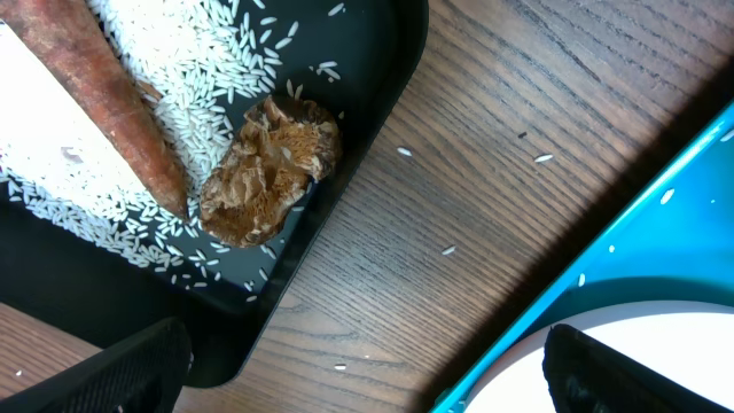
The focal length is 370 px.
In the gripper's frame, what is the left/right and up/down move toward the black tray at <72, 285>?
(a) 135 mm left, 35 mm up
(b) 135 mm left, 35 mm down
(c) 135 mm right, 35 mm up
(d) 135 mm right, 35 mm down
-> (b) 135 mm left, 35 mm down
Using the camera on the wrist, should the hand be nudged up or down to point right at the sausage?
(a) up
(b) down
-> (a) up
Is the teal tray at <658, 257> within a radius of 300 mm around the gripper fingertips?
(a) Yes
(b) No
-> (a) Yes
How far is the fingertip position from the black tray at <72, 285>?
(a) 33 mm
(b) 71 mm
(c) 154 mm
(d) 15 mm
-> (c) 154 mm
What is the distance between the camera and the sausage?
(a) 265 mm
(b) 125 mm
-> (b) 125 mm
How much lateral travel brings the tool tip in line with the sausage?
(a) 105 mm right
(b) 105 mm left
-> (b) 105 mm left
